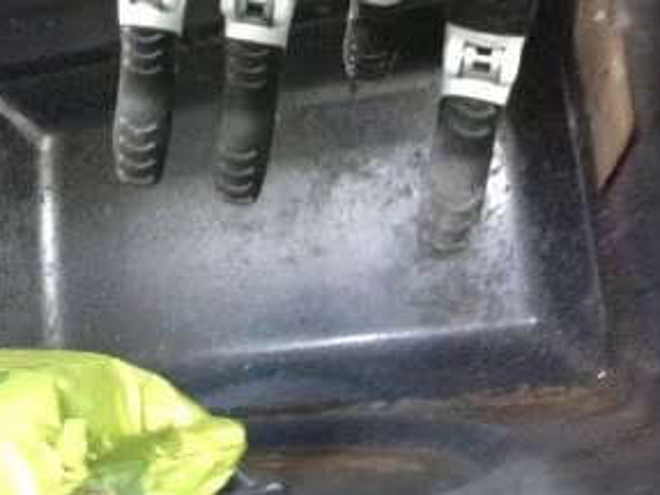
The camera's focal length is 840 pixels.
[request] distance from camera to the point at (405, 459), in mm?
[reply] 309 mm
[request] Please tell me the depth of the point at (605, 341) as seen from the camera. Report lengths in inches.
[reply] 14.4 in
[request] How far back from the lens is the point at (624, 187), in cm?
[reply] 24.2 cm
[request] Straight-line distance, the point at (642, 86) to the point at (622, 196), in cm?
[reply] 7.9 cm
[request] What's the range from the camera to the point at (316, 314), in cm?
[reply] 43.8 cm
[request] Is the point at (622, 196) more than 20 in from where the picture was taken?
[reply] no
